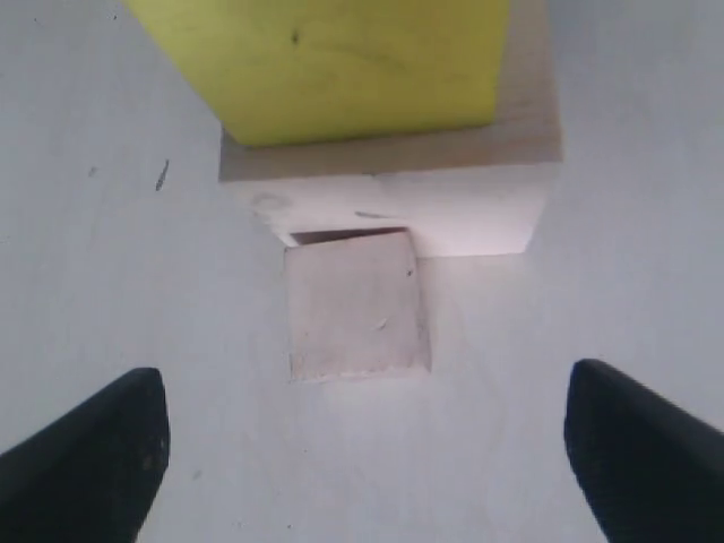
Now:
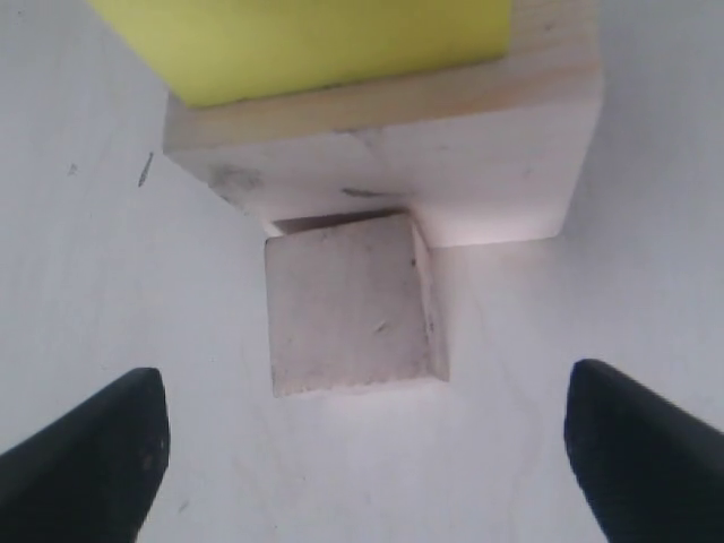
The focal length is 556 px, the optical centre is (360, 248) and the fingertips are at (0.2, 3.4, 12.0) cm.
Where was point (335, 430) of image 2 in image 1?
[333, 411]
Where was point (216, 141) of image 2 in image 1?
[263, 175]
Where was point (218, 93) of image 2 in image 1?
[268, 138]
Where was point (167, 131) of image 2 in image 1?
[222, 164]
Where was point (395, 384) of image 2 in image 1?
[390, 373]
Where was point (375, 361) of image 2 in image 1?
[377, 353]
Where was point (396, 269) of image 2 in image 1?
[395, 278]
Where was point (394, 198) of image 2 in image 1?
[395, 220]
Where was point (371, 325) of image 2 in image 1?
[374, 323]
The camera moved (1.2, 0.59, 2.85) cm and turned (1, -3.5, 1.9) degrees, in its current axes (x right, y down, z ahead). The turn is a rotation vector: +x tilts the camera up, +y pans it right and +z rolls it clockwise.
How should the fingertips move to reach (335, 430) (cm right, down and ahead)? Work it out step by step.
Same point in image 1: (333, 411)
Lens distortion: small
Without the rotation = (333, 411) rotated by (-1, 3.5, -1.9) degrees = (373, 422)
Disparity in x = 373 - 335 = 38 px
Pixels from centre = 373 - 360 = 13 px
Depth = (focal length * move right - pixels from centre * move ahead) / disparity = (556 * 1.2 - 13 * 2.85) / 38 = (667.2 - 37.05) / 38 = 630.15 / 38 = 16.6 cm
Right of the camera = (x - centre x) * depth / focal length = (335 - 360) * 16.6 / 556 = -0.7 cm
Down from the camera = (y - centre y) * depth / focal length = (430 - 248) * 16.6 / 556 = 5.4 cm
Offset = (right, down, depth) - fingertips = (-0.7, 5.4, 16.6) - (0.2, 3.4, 12.0) = (-0.9, 2.0, 4.6) cm
Would closing now pinch that exact spot? no
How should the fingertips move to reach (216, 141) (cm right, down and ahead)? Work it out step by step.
Same point in image 1: (263, 175)
Lens distortion: small
Without the rotation = (263, 175) rotated by (-1, 3.5, -1.9) degrees = (296, 188)
Disparity in x = 296 - 216 = 80 px
Pixels from centre = 296 - 360 = -64 px
Depth = (focal length * move right - pixels from centre * move ahead) / disparity = (556 * 1.2 - (-64) * 2.85) / 80 = (667.2 - (-182.4)) / 80 = 849.6 / 80 = 10.6 cm
Right of the camera = (x - centre x) * depth / focal length = (216 - 360) * 10.6 / 556 = -2.7 cm
Down from the camera = (y - centre y) * depth / focal length = (141 - 248) * 10.6 / 556 = -2.0 cm
Offset = (right, down, depth) - fingertips = (-2.7, -2.0, 10.6) - (0.2, 3.4, 12.0) = (-2.9, -5.4, -1.4) cm
Would closing now pinch that exact spot? no
